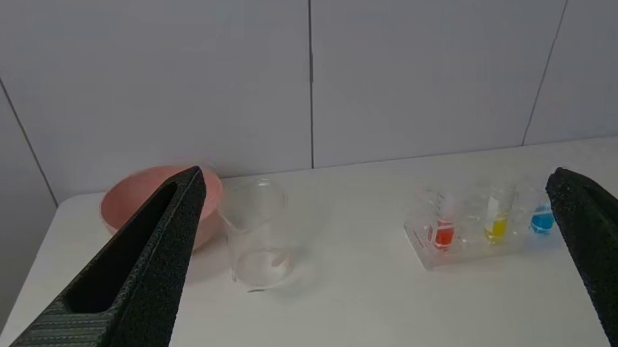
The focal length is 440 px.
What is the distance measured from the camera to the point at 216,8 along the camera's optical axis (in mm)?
570

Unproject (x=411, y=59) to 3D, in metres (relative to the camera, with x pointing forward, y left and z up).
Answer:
(0.652, -0.156, 0.171)

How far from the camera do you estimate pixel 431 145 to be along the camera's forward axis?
755mm

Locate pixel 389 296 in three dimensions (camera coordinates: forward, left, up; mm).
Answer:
(504, -96, -145)

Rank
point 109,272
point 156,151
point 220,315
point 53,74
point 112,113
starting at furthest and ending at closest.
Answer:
point 156,151
point 112,113
point 53,74
point 220,315
point 109,272

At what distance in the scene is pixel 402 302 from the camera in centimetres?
49.6

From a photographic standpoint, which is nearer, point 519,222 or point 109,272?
point 109,272

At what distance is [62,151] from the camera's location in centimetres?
65.1

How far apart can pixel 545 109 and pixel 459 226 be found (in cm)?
36.6

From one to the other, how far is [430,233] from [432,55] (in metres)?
0.280

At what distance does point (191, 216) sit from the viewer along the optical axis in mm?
111

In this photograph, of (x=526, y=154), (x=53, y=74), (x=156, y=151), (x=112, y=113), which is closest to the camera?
(x=53, y=74)

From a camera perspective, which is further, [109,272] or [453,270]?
[453,270]

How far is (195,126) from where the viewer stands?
663 millimetres

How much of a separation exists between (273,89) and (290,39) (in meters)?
0.078

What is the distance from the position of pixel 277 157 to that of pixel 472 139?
13.64 inches

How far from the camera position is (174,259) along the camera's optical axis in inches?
3.92

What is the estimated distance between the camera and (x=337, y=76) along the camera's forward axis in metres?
0.652

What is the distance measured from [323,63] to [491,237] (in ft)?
1.093

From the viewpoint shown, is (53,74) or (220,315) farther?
(53,74)

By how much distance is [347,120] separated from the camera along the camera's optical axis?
2.296 ft

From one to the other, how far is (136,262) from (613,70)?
0.873m

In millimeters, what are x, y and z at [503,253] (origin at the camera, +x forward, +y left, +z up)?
(549, -255, -105)
